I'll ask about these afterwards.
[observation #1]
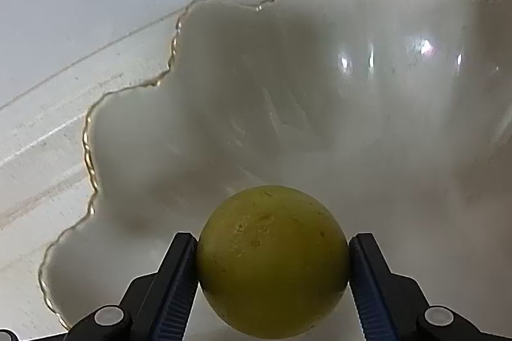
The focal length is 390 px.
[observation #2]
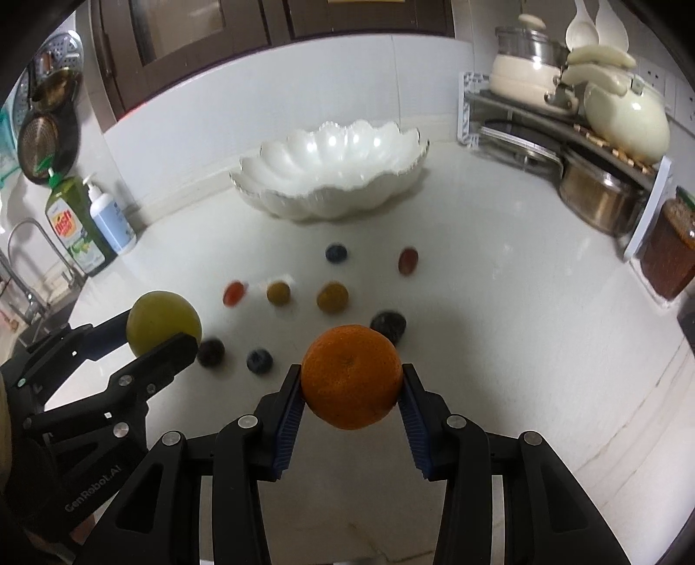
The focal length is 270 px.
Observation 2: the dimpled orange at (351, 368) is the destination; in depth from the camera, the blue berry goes closer
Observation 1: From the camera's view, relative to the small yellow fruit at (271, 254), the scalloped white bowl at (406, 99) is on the right.
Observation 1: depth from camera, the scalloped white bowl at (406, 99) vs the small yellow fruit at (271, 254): farther
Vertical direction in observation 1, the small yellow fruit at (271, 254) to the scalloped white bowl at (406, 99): up.
